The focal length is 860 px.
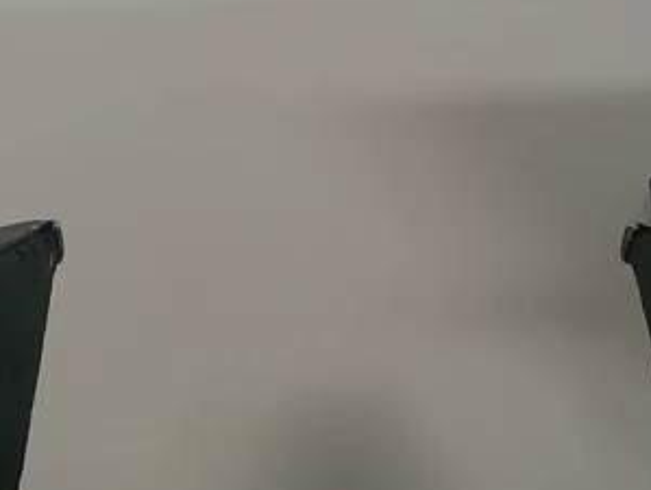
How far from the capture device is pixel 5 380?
0.265 feet

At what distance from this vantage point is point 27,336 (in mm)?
89

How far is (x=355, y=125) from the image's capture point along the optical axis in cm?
27.4

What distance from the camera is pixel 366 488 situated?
154mm

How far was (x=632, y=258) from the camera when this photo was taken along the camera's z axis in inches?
4.23

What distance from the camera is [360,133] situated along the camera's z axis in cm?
27.0

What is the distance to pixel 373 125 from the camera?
0.274m
